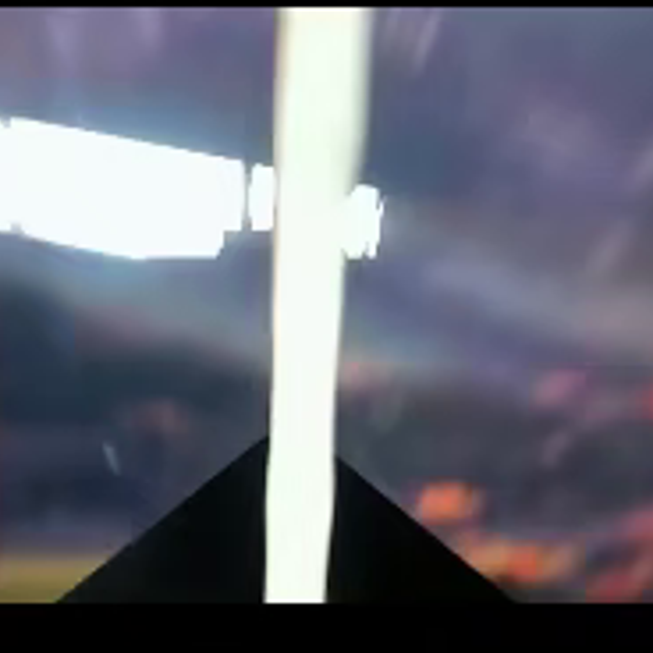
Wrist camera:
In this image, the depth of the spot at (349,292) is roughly 28 centimetres.
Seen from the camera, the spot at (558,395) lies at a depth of 29 centimetres.
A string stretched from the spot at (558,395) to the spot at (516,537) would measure 5 centimetres.
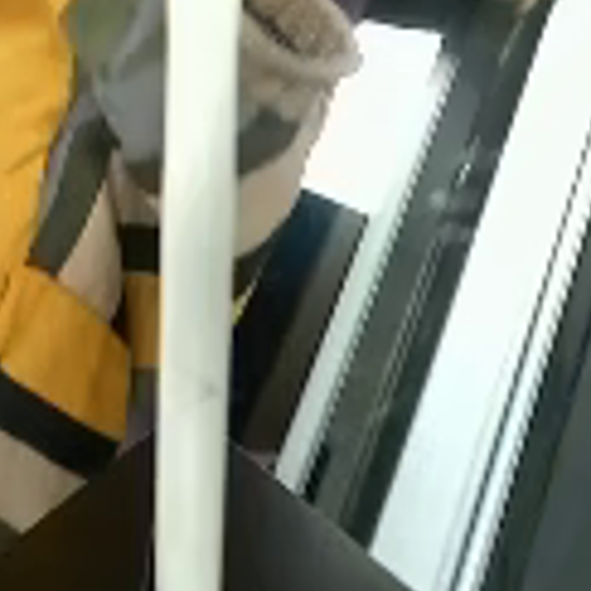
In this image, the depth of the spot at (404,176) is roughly 50 centimetres.
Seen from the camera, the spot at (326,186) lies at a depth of 50 centimetres.
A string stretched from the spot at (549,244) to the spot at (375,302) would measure 8 centimetres.
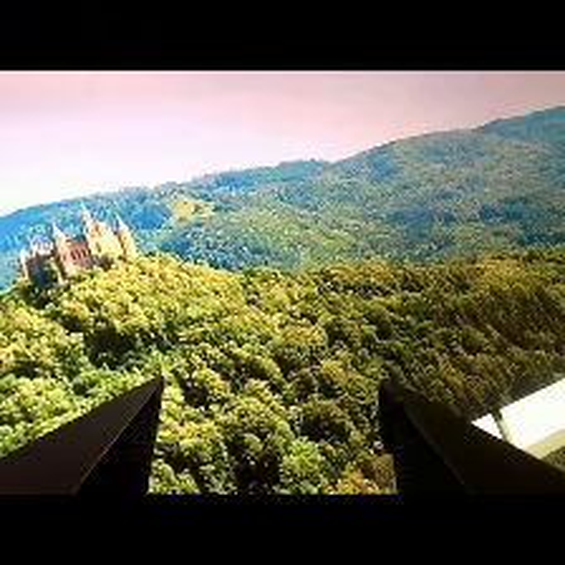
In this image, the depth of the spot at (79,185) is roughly 57 centimetres.
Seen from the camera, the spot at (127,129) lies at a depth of 61 centimetres.
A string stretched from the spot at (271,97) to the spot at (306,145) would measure 7 centimetres.
